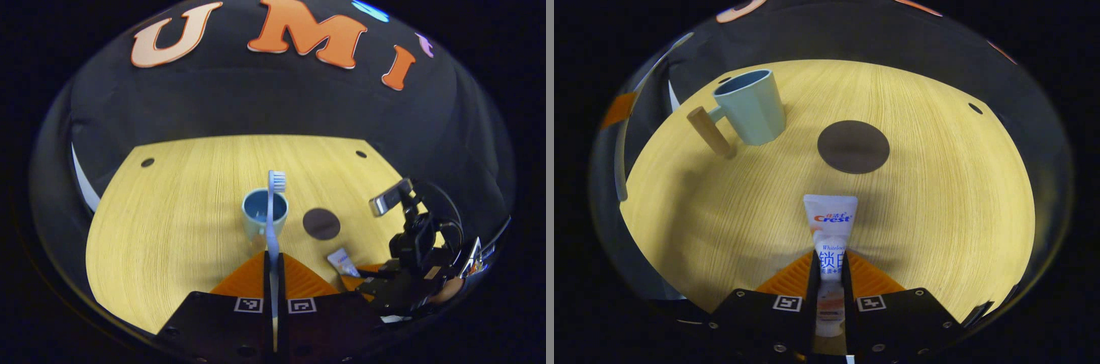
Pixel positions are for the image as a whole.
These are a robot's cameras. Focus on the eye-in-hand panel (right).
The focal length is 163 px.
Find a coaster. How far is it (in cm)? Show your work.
Location: (853, 146)
Opposite edges: (817, 147), (890, 147)
Size in the image = 890 − 817 = 73 px
Real size ≈ 9.7 cm
Depth = focal length × real size / size in the image = 163 × 9.7 / 73 = 21.7 cm
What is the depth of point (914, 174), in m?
0.184
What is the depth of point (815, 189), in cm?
18.3
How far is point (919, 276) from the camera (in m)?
0.130
